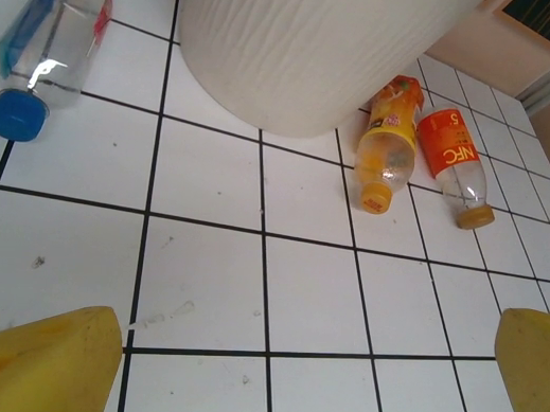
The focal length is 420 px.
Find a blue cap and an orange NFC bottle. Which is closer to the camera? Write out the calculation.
Blue cap: at (18, 117), depth ≈ 27.1 cm
Orange NFC bottle: at (455, 163), depth ≈ 51.0 cm
Comparison: 27.1 < 51.0
Closer to the camera: blue cap
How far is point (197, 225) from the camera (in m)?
0.339
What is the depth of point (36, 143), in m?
0.305
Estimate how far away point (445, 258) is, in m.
0.477
